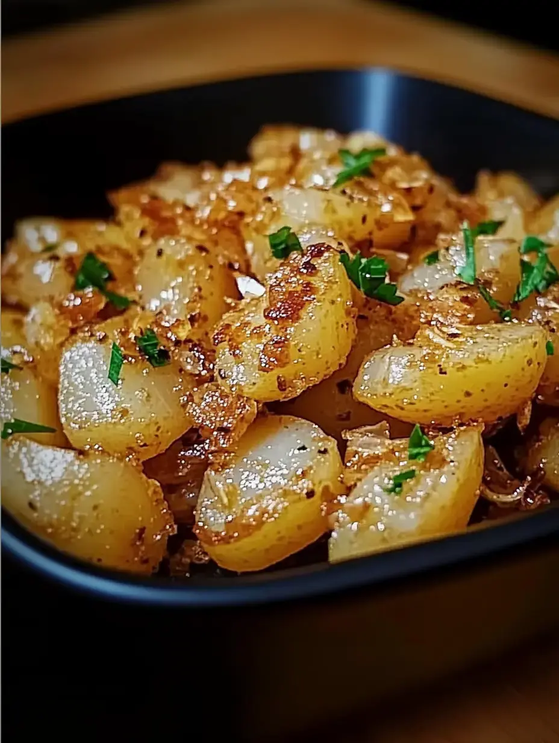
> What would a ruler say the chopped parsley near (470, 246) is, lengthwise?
1.5 centimeters.
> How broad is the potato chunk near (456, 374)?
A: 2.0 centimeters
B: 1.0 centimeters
A
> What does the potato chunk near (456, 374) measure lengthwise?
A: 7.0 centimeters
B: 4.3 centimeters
B
